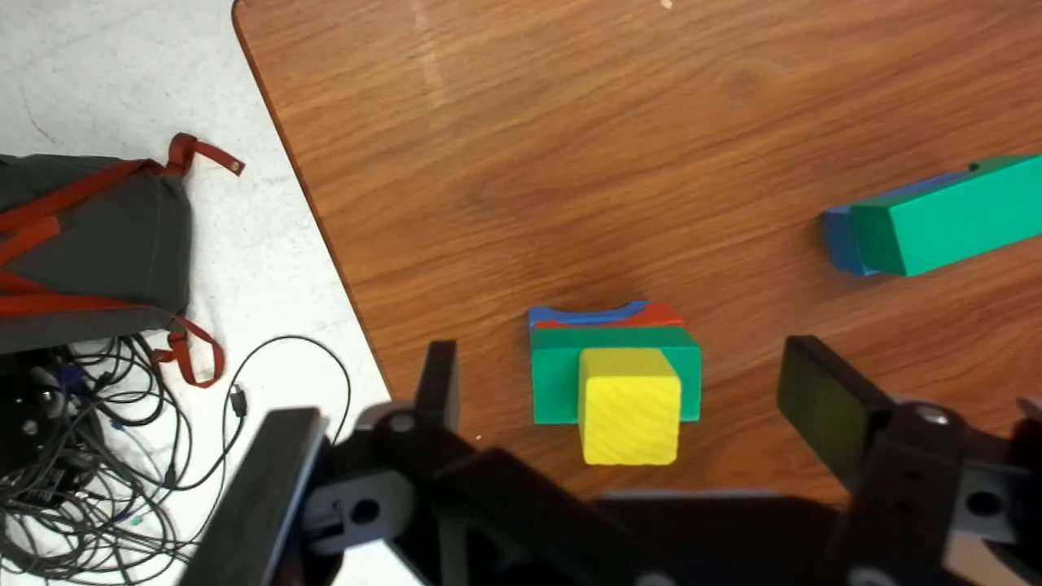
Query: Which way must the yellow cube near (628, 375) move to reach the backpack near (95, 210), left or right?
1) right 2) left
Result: 2) left
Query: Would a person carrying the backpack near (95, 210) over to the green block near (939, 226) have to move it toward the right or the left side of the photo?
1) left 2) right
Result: 2) right
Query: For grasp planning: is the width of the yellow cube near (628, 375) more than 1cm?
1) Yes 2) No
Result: 1) Yes
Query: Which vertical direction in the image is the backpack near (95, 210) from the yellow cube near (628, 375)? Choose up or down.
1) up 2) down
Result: 1) up
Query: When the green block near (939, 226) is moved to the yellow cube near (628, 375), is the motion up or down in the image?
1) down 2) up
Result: 1) down
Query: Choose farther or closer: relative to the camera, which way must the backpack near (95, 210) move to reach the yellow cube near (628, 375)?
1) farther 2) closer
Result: 2) closer
